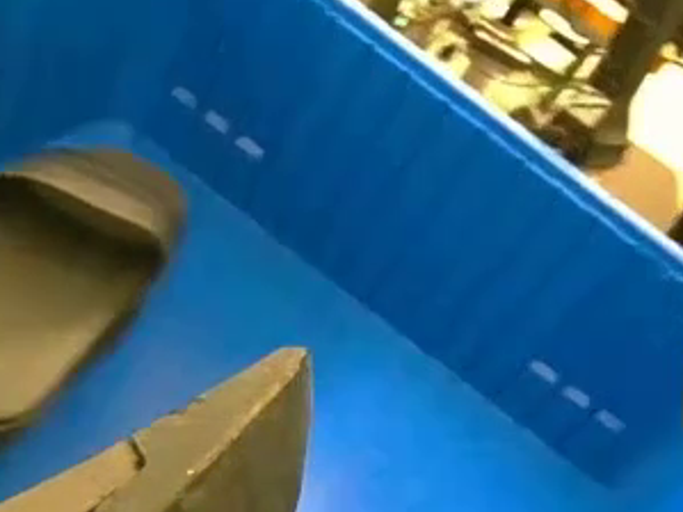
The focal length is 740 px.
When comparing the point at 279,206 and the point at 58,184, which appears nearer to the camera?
the point at 58,184

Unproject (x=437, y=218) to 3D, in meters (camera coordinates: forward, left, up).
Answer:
(0.531, -0.070, 0.027)

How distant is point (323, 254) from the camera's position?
1.956 ft

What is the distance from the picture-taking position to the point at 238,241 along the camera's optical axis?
23.48 inches

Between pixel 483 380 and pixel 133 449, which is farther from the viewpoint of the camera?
pixel 483 380

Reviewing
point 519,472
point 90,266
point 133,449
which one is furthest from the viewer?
point 519,472

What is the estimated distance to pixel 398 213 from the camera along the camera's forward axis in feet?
1.79

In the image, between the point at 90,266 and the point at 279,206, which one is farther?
the point at 279,206

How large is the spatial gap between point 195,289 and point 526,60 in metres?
2.25

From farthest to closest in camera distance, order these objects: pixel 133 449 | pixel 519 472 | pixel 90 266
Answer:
1. pixel 519 472
2. pixel 90 266
3. pixel 133 449

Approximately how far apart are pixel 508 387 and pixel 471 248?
11.9cm

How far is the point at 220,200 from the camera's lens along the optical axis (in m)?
0.62

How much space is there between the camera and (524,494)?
532 mm

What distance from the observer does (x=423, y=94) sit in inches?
19.45

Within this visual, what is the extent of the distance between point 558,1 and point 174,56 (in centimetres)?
121.4

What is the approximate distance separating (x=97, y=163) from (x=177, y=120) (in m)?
0.15

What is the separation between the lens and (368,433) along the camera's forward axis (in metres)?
0.52

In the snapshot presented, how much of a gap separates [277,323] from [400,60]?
0.21 m

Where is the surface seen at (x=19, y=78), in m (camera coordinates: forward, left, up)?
(0.506, 0.203, 0.113)

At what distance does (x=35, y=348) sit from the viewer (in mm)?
372

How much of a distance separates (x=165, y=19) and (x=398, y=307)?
274 millimetres

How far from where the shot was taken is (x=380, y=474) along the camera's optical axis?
0.50 m

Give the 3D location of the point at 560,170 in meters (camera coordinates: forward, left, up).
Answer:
(0.471, -0.144, 0.056)
